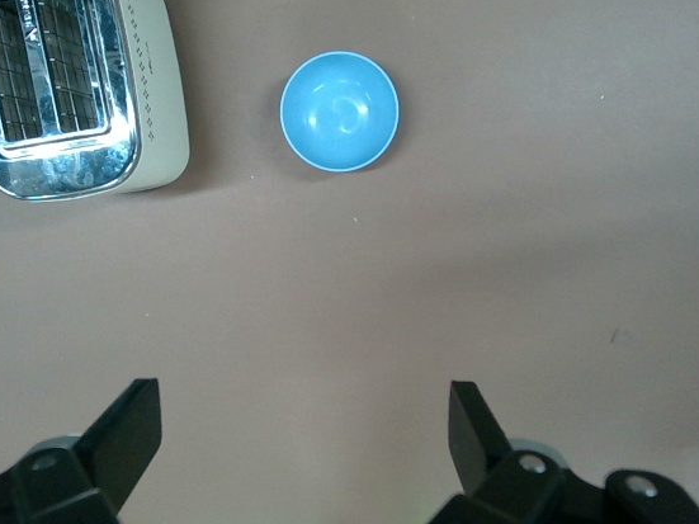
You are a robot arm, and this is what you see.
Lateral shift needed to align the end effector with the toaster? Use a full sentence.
The lateral move that lines the hand up with the toaster is 24.5 cm to the left.
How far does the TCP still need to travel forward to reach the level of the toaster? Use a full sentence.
The remaining forward travel before the fingers are even with the toaster is 30.5 cm.
